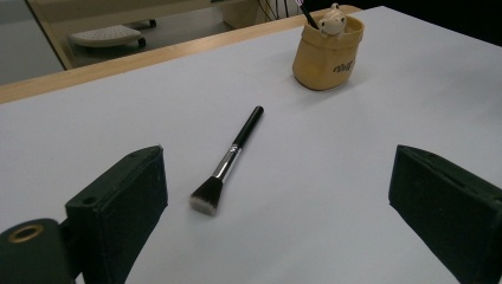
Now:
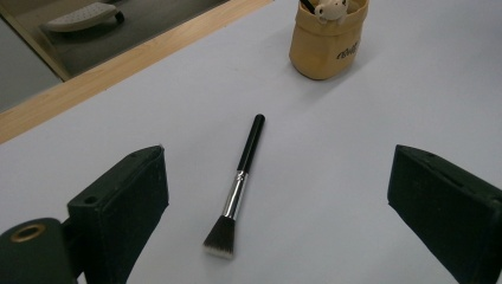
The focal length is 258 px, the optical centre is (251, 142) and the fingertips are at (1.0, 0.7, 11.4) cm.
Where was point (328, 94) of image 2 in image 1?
[324, 101]
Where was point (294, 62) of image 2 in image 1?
[296, 72]
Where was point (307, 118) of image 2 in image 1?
[301, 117]
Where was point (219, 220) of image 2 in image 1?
[209, 180]
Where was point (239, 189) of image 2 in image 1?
[231, 159]
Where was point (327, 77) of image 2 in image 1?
[323, 89]
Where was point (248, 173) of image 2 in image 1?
[241, 149]
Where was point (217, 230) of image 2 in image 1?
[206, 186]
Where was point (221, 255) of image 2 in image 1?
[205, 205]
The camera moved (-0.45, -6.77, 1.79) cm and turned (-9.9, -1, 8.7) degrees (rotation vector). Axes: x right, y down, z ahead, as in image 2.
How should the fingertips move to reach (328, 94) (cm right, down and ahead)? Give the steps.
Same point in image 1: (324, 101)
Lens distortion: small
Corrected for the turn = (324, 101) rotated by (9.9, 1, -8.7) degrees = (322, 42)
Parallax in y = 42 - 94 = -52 px
Pixels from centre = 42 - 142 = -100 px
Depth = (focal length * move down - pixels from centre * move ahead) / parallax = (258 * (-6.77) - (-100) * 1.79) / (-52) = (-1746.66 - (-179)) / (-52) = -1567.66 / (-52) = 30.1 cm
Right of the camera = (x - centre x) * depth / focal length = (328 - 251) * 30.1 / 258 = 9.0 cm
Down from the camera = (y - centre y) * depth / focal length = (94 - 142) * 30.1 / 258 = -5.6 cm
From the fingertips = (right, down, depth) - fingertips = (9.0, -5.6, 30.1) - (1.0, 0.7, 11.4) = (8.0, -6.3, 18.7) cm
Between the fingers? no
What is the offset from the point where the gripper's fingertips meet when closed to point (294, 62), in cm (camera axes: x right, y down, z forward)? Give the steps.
Same point in image 1: (296, 72)
Lens distortion: small
Corrected for the turn = (296, 72) rotated by (9.9, 1, -8.7) degrees = (288, 14)
Parallax in y = 14 - 62 = -48 px
Pixels from centre = 14 - 142 = -128 px
Depth = (focal length * move down - pixels from centre * move ahead) / parallax = (258 * (-6.77) - (-128) * 1.79) / (-48) = (-1746.66 - (-229.12)) / (-48) = -1517.54 / (-48) = 31.6 cm
Right of the camera = (x - centre x) * depth / focal length = (294 - 251) * 31.6 / 258 = 5.3 cm
Down from the camera = (y - centre y) * depth / focal length = (62 - 142) * 31.6 / 258 = -9.8 cm
From the fingertips = (right, down, depth) - fingertips = (5.3, -9.8, 31.6) - (1.0, 0.7, 11.4) = (4.3, -10.5, 20.2) cm
Between the fingers? no
